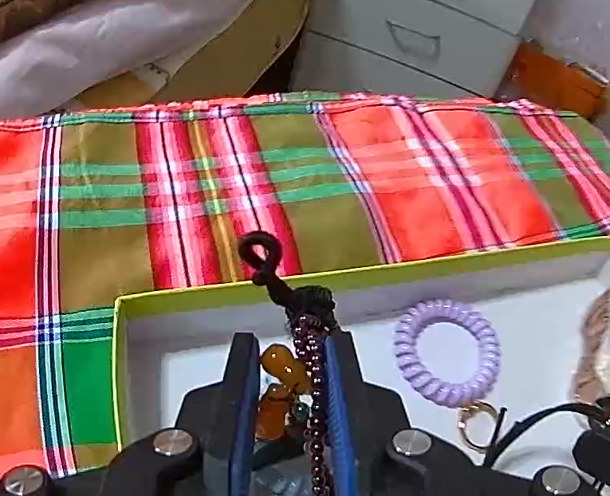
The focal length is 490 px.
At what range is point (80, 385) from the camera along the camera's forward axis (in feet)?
0.546

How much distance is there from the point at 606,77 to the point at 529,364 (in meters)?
1.283

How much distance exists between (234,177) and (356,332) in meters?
0.101

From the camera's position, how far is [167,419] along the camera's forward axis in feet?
0.551

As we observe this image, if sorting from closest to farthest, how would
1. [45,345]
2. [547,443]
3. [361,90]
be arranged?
1. [45,345]
2. [547,443]
3. [361,90]

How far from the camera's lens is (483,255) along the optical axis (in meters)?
0.215

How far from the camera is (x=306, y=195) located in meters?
0.250

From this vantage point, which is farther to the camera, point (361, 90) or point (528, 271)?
point (361, 90)

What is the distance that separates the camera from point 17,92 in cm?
33.1

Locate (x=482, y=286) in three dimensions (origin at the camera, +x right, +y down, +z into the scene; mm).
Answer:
(87, 20, 229)

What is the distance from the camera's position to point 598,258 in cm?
25.7

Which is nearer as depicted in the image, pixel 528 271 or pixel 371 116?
pixel 528 271

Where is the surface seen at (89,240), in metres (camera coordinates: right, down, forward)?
(-0.096, -0.003, 0.204)

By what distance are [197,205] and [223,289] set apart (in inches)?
2.80

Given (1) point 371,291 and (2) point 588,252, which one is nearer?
(1) point 371,291

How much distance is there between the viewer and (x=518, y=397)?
20.7cm

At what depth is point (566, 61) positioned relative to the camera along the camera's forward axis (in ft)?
3.410

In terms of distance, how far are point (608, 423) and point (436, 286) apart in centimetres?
9.9

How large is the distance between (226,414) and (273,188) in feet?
0.561

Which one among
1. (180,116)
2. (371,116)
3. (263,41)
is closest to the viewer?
(180,116)

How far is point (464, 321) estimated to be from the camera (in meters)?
0.222

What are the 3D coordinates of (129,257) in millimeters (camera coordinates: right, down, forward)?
(-77, 5, 206)

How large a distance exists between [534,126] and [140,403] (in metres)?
0.360
